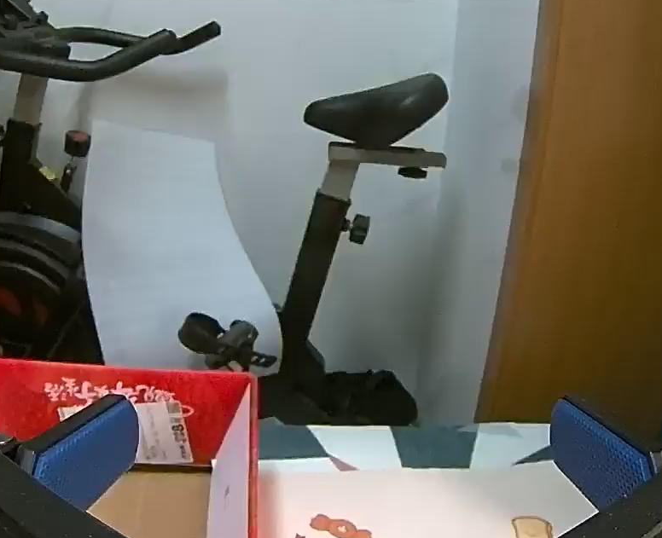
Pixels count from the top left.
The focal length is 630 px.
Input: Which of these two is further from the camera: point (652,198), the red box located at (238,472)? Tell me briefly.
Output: Point (652,198), by depth.
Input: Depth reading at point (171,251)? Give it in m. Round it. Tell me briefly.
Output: 1.18 metres or so.
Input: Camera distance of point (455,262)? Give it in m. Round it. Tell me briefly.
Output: It's roughly 1.20 metres from the lens.
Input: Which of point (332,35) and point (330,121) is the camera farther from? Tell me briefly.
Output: Point (332,35), it's more distant.
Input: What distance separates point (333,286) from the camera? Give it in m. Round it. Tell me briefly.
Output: Roughly 1.47 metres from the viewpoint.
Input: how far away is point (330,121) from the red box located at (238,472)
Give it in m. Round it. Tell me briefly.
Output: approx 0.68 metres
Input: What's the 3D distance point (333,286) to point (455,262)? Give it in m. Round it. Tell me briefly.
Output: That's roughly 0.36 metres.
